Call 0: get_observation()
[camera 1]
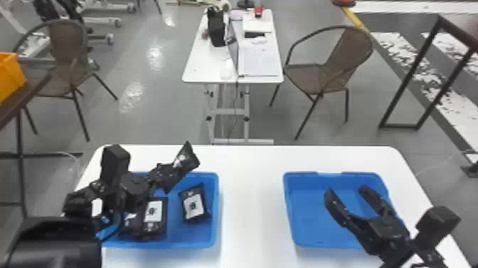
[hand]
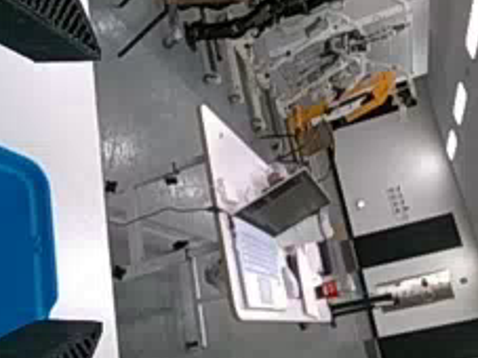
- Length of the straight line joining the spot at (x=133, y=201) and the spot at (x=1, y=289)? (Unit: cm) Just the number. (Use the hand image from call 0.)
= 104
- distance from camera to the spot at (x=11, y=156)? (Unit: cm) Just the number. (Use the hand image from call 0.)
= 37
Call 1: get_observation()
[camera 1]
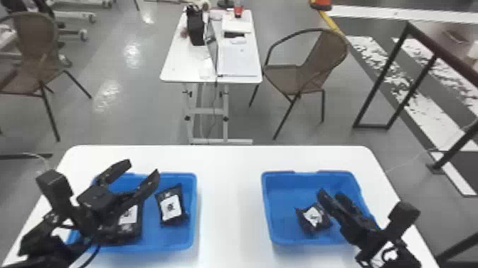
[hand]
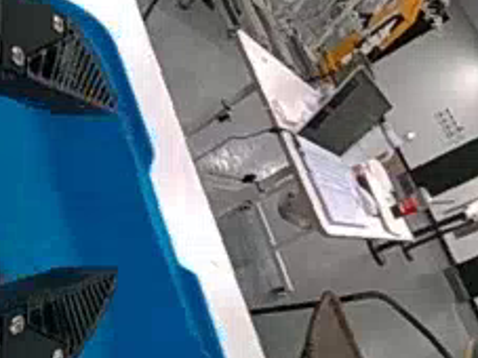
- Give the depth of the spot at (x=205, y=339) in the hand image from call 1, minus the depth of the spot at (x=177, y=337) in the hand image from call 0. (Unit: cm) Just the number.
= -192
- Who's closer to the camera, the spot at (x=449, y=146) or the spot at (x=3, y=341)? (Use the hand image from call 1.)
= spot at (x=3, y=341)
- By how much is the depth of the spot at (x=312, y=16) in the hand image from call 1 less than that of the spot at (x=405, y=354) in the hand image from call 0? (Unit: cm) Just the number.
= 339
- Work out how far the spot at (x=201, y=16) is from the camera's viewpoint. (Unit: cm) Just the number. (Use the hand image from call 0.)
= 379
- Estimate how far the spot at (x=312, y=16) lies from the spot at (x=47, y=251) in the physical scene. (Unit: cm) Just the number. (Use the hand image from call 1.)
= 557
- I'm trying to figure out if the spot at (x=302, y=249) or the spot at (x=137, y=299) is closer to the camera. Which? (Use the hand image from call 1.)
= spot at (x=137, y=299)
